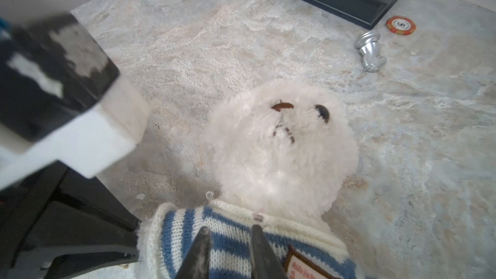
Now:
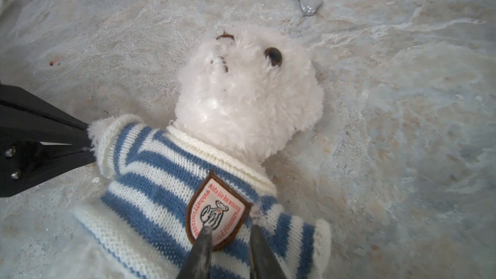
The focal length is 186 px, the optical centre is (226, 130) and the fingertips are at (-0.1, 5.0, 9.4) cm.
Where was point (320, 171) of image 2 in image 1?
[381, 239]
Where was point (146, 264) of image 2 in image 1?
out of view
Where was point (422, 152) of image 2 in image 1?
[491, 243]
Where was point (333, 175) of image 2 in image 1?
[395, 247]
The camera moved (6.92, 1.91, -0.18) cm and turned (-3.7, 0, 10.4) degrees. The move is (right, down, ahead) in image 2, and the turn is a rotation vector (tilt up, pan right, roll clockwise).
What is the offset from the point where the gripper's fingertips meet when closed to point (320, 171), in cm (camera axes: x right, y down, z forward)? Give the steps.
Match in image 1: (381, 239)
Lens distortion: small
Corrected for the turn = (381, 239) rotated by (3.7, 0, -10.4) degrees = (392, 195)
Parallax in x = 392 - 320 = 72 px
Pixels from centre = 392 - 226 = 166 px
Depth = (focal length * move right - pixels from centre * move ahead) / parallax = (186 * 6.92 - 166 * (-0.18)) / 72 = (1287.12 - (-29.88)) / 72 = 1317 / 72 = 18.3 cm
Right of the camera: about 9.2 cm
Down from the camera: about 3.8 cm
Offset = (right, down, depth) - fingertips = (9.2, 3.8, 18.3) - (-0.1, 5.0, 9.4) = (9.3, -1.2, 8.9) cm
Between the fingers? no
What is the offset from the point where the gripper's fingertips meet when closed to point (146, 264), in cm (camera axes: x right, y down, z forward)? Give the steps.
Match in image 1: out of view, so can't triangulate
Depth: about 9.5 cm
Right of the camera: about -4.1 cm
Down from the camera: about 6.4 cm
Offset = (right, down, depth) - fingertips = (-4.1, 6.4, 9.5) - (-0.1, 5.0, 9.4) = (-4.0, 1.4, 0.1) cm
Between the fingers? maybe
